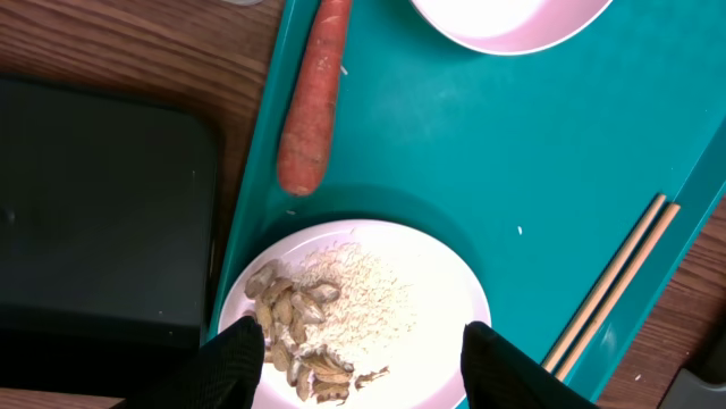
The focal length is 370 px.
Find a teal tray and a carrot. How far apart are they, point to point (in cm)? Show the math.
Teal tray: at (490, 145), depth ~ 23.6 cm
Carrot: at (303, 157), depth ~ 20.2 cm
Difference across the image ~ 11.5 cm
Depth difference = 23.6 - 20.2 = 3.4 cm
Distance = sqrt(difference across the image**2 + depth difference**2) = sqrt(11.5**2 + 3.4**2) = 12.0 cm
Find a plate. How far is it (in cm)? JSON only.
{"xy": [422, 385], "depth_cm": 28.4}
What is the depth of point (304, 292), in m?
0.245
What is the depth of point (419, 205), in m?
0.245
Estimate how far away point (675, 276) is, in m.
0.281
